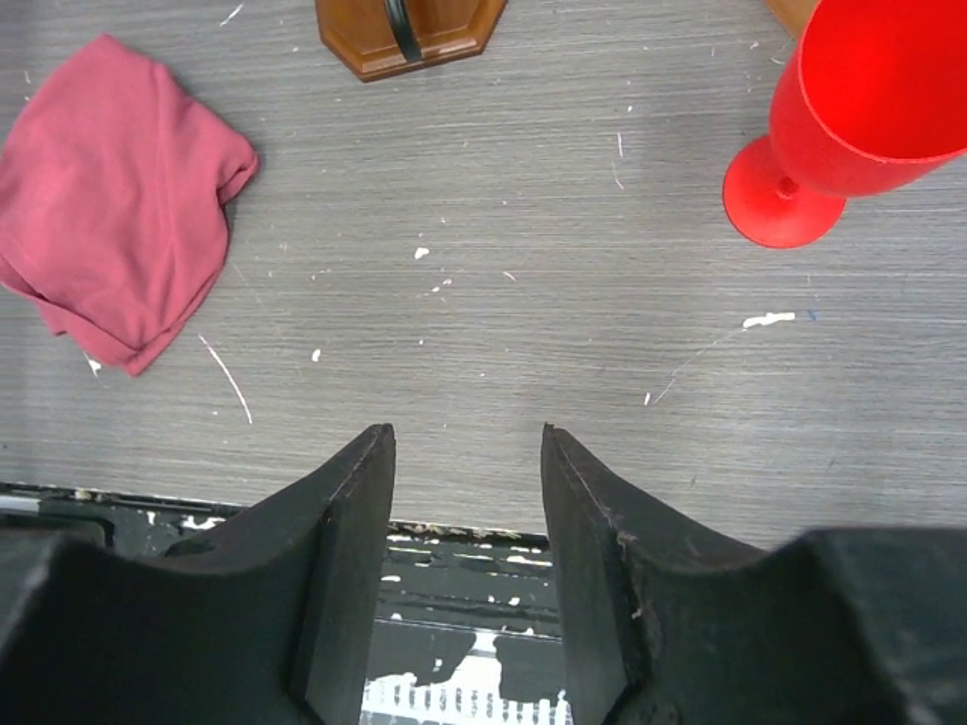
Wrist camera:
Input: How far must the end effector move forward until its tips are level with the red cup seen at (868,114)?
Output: 205 mm
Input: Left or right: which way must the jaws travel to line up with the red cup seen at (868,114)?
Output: right
